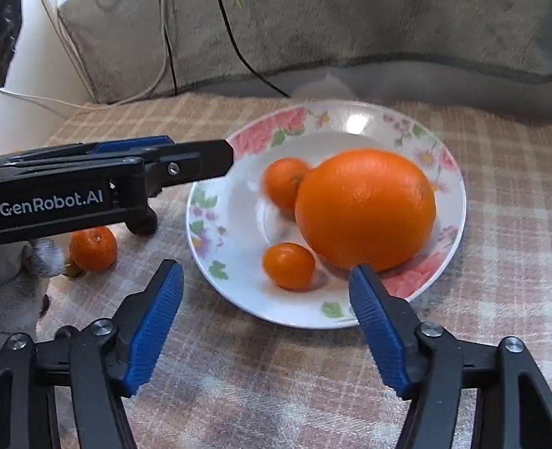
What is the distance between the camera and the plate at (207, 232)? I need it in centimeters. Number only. 19.0
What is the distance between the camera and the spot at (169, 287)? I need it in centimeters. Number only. 9.8
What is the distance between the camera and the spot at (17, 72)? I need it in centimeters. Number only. 30.9
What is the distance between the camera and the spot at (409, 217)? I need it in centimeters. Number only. 13.2
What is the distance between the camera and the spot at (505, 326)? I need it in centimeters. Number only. 13.5
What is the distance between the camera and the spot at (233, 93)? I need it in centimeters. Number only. 35.3
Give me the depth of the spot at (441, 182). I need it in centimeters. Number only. 17.4
